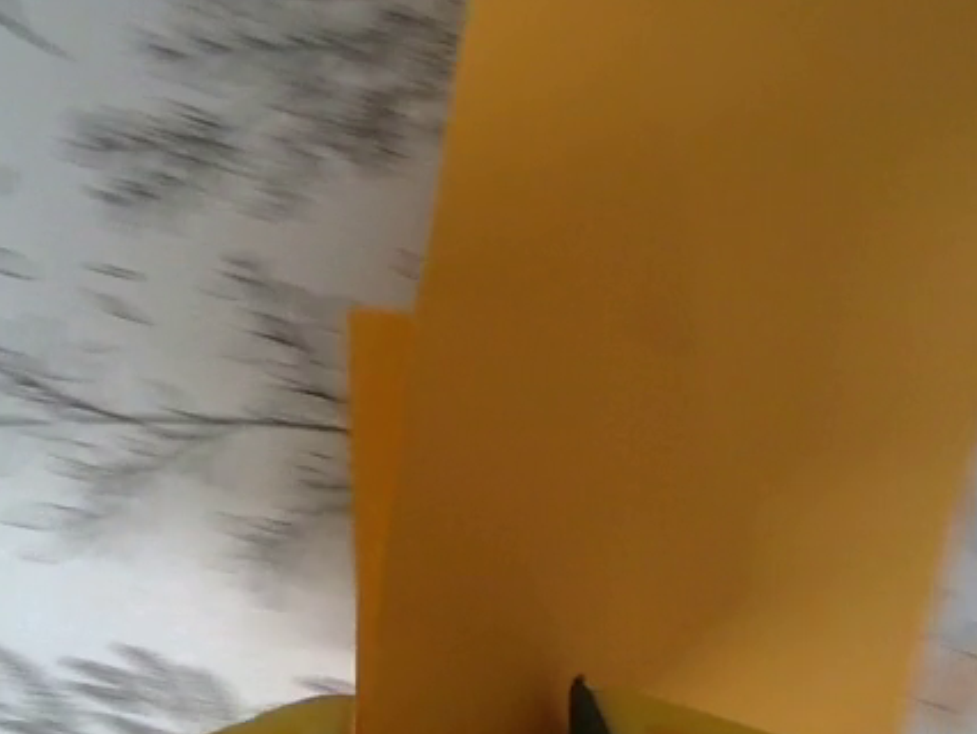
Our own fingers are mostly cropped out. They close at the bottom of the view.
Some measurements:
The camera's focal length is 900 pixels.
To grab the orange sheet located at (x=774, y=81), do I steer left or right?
right
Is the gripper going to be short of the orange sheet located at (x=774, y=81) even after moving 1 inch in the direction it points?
yes
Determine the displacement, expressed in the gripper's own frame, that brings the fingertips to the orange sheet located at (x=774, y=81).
right 3.8 cm, up 6.0 cm, forward 4.7 cm
